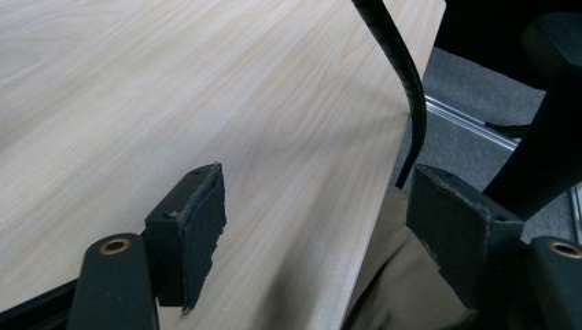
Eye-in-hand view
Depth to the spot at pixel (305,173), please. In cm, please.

~17.7 centimetres

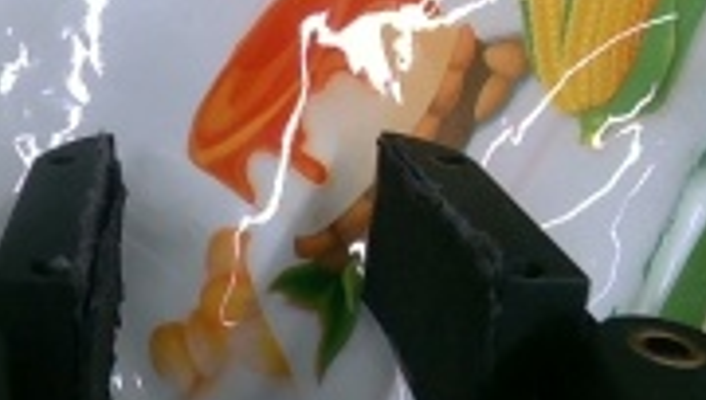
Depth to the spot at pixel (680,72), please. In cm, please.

~12.1 centimetres

